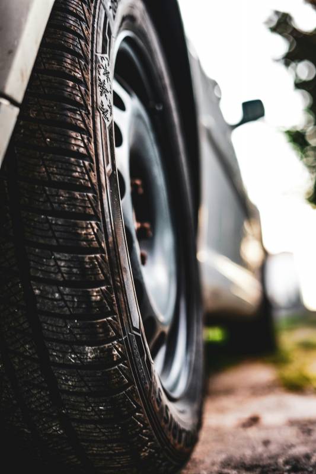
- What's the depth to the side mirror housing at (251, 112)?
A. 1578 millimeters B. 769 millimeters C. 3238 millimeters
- C
